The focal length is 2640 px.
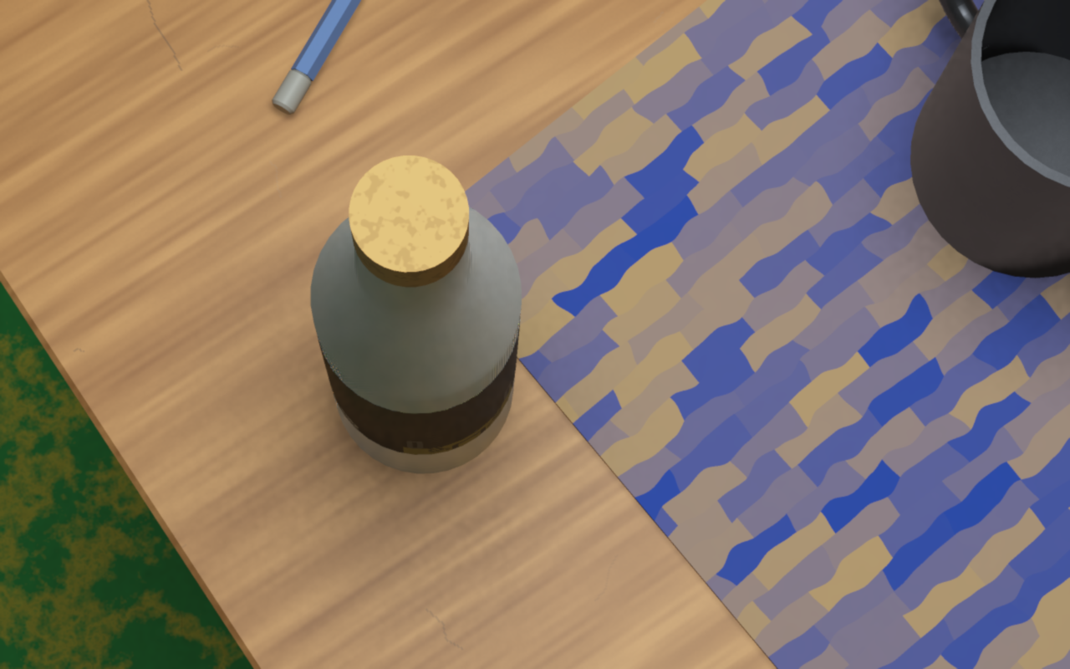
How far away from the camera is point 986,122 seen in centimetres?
79.2

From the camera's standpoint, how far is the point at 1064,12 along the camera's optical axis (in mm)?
866

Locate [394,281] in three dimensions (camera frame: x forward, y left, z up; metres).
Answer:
(0.668, 0.036, 0.013)

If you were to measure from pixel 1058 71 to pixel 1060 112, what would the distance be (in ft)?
0.048

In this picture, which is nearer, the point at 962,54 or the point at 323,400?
the point at 962,54

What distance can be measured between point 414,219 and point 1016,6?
27.6cm

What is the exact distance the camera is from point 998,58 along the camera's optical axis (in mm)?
907

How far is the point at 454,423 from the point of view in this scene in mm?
795

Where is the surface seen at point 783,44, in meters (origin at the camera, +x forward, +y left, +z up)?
(0.910, -0.086, 0.100)

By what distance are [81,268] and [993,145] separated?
0.307 metres

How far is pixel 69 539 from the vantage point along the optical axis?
5.966 ft

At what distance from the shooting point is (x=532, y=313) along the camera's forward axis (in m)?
0.889

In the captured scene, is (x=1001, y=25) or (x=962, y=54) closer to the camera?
(x=962, y=54)

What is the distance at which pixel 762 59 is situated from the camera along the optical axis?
909mm

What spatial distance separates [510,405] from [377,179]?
0.226 meters

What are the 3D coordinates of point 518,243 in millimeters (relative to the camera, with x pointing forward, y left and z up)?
(894, 6, 31)

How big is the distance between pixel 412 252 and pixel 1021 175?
0.228 metres

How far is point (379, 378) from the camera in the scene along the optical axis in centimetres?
73.7

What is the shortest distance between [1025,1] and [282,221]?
0.257m

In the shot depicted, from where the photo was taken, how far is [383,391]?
0.743 metres

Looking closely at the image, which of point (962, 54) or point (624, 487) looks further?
point (624, 487)
